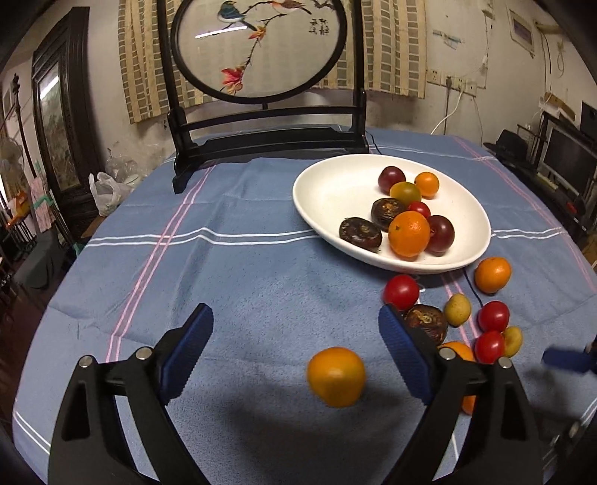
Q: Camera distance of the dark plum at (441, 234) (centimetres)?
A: The dark plum at (441, 234) lies at roughly 19.5 cm from the camera.
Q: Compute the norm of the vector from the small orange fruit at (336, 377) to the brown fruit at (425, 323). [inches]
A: Straight-line distance, the small orange fruit at (336, 377) to the brown fruit at (425, 323): 3.3 in.
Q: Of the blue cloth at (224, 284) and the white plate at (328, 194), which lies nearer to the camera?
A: Depth-wise, of the blue cloth at (224, 284) and the white plate at (328, 194), the nearer is the blue cloth.
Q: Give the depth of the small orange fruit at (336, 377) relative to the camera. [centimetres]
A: The distance between the lens and the small orange fruit at (336, 377) is 11.6 cm.
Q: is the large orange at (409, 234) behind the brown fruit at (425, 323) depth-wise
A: yes
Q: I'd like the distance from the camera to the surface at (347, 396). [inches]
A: The surface at (347, 396) lies at roughly 4.4 in from the camera.
